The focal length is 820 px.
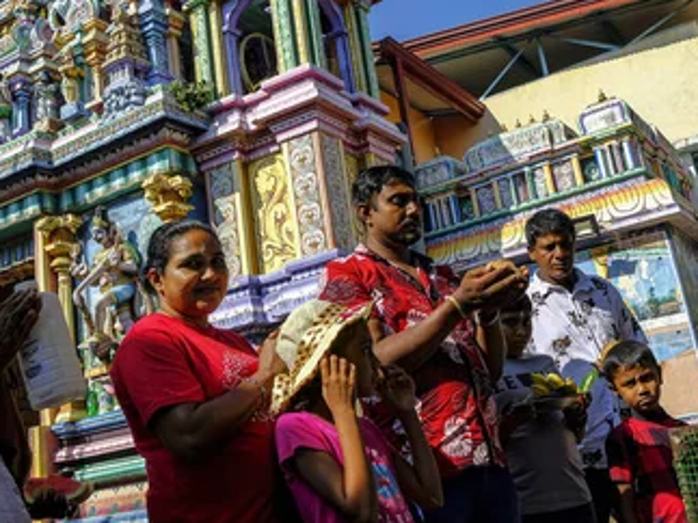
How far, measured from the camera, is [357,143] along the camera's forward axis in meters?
9.05

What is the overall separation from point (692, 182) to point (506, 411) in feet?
27.1

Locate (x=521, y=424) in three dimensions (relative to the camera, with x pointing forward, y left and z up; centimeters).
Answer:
(260, -56, -52)

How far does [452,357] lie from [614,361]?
3.09 ft

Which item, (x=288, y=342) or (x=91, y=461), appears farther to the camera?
(x=91, y=461)

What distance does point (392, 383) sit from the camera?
189cm

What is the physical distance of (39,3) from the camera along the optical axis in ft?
38.5

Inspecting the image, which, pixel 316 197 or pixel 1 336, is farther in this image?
pixel 316 197

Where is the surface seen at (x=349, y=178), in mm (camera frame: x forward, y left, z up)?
(8681, -7, 889)

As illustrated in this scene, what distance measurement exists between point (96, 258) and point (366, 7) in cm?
443

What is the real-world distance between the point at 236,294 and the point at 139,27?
3.86 meters

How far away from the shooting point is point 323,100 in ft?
27.5

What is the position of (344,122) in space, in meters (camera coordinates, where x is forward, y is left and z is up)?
(8.85, 0.04, 1.52)

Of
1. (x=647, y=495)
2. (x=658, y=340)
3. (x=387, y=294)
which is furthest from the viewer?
(x=658, y=340)

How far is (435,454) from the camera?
83.8 inches

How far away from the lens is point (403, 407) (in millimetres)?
1891

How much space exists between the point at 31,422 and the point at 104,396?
6.71m

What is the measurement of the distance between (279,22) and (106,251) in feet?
10.0

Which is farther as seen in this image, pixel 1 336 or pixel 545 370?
pixel 545 370

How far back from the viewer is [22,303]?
160cm

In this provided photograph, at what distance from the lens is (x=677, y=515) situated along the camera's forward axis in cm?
262

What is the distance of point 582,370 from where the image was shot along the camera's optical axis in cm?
303

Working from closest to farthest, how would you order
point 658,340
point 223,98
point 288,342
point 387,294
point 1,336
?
point 1,336 < point 288,342 < point 387,294 < point 658,340 < point 223,98
